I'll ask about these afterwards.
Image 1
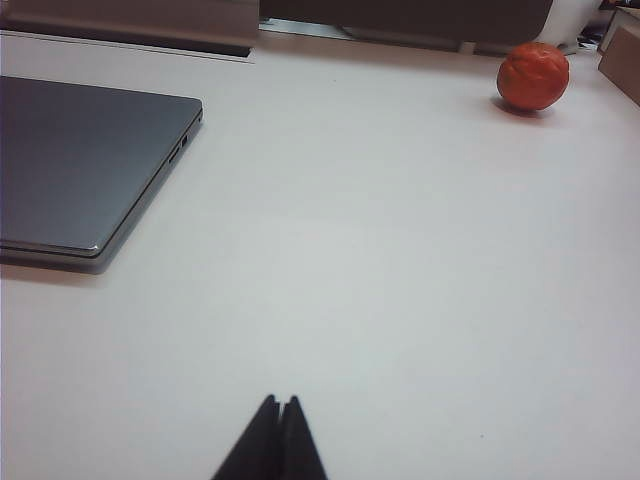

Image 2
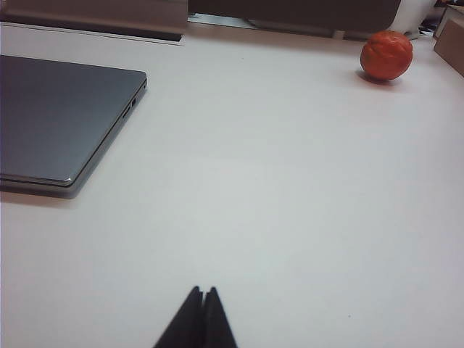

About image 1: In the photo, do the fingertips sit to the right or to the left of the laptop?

Right

